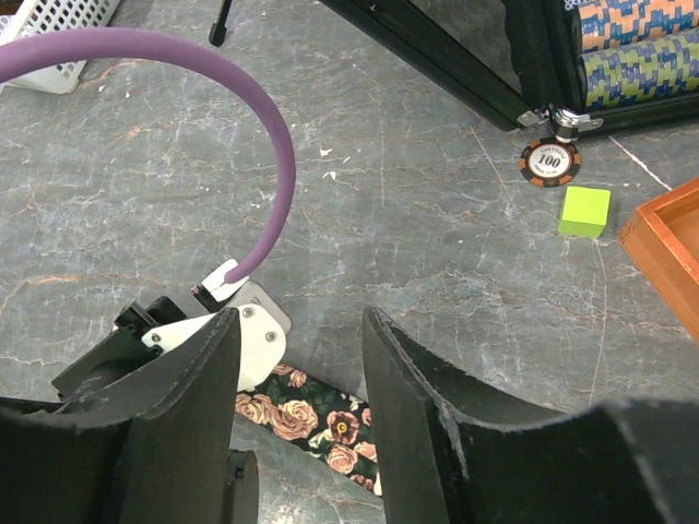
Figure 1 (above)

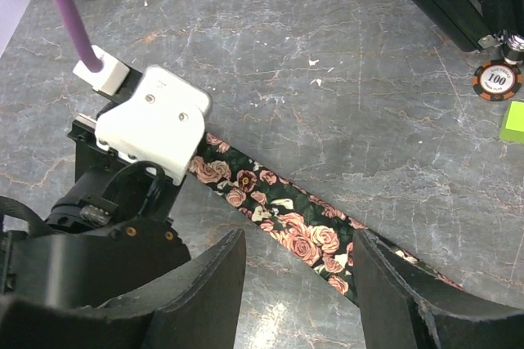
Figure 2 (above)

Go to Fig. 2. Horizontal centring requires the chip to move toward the left.
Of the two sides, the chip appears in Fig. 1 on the right.
